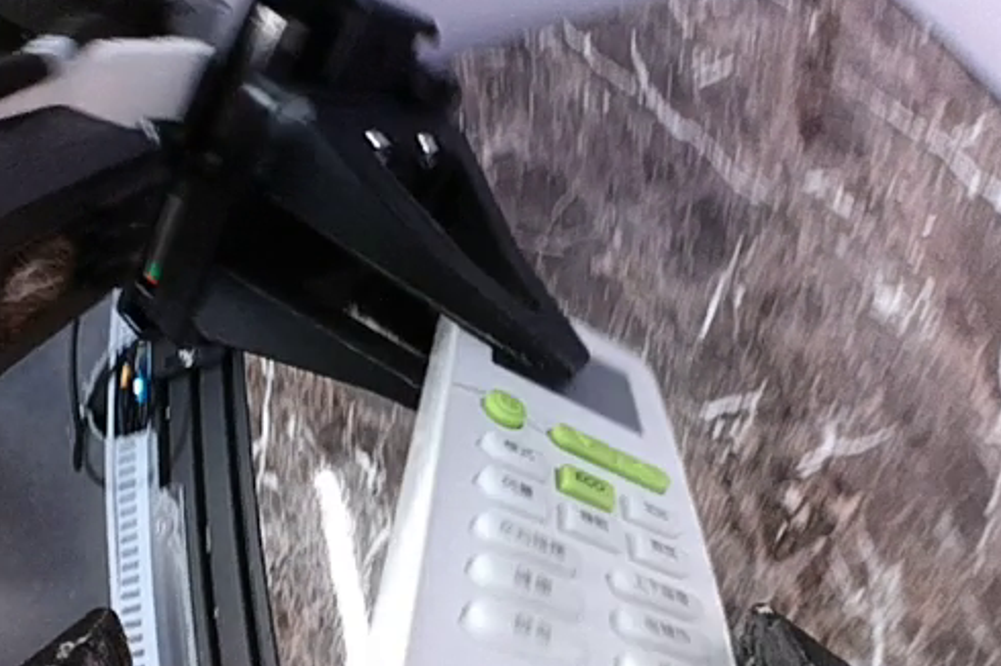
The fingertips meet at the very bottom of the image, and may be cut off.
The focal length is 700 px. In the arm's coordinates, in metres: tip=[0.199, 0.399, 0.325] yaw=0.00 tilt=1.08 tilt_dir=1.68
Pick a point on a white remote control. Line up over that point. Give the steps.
White remote control: pixel (552, 646)
Going straight down, the gripper lands at: (428, 657)
Error right in the image ~ 0.018 m
Error up in the image ~ -0.001 m
Image right, in the arm's axes = (cos(yaw), sin(yaw)) = (cos(0.00), sin(0.00)) = (1.000, 0.000)
Image up, in the arm's axes = (-sin(yaw), cos(yaw)) = (0.000, 1.000)
Move = error right * image right + error up * image up = 0.018 * (1.000, 0.000) + (-0.001) * (0.000, 1.000) = (0.018, -0.001) m
New position = tip + move = (0.199, 0.399) + (0.018, -0.001) = (0.217, 0.398) m
Distance to move = sqrt(0.018**2 + (-0.001)**2) = 0.018 m
Lined up before the move (within 0.02 m)? 0.018 < 0.02, so yes
